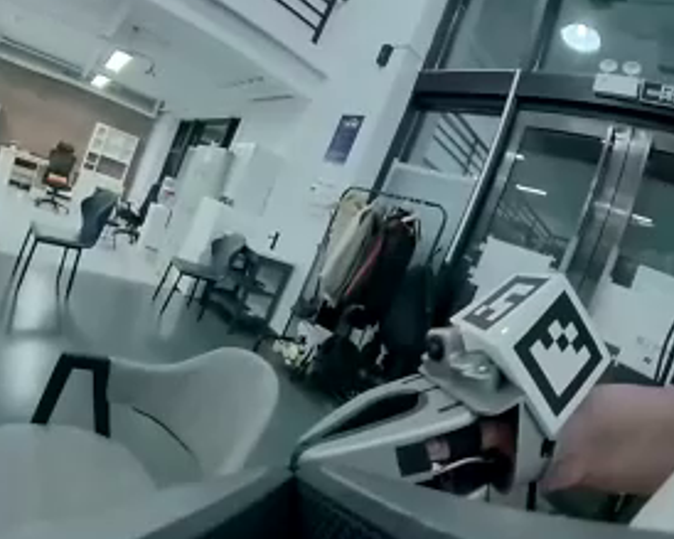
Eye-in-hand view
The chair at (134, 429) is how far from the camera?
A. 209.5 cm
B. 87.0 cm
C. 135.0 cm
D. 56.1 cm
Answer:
C
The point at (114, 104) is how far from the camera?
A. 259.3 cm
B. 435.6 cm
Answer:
B
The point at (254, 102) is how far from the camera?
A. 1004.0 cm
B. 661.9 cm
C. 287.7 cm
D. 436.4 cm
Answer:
D
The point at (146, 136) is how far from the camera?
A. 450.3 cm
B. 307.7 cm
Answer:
A
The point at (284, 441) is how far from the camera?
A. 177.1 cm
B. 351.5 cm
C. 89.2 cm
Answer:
A
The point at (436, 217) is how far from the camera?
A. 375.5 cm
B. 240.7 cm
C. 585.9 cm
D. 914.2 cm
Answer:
B
